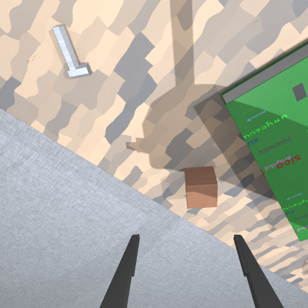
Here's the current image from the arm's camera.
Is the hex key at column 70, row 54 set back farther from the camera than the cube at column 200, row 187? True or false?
False
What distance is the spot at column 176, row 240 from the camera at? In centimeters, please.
157.7
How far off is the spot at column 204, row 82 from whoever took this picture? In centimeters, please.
18.0
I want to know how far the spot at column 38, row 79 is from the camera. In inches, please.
7.6
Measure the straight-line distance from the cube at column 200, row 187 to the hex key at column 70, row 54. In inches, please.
6.2
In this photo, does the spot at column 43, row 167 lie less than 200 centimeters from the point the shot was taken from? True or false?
True
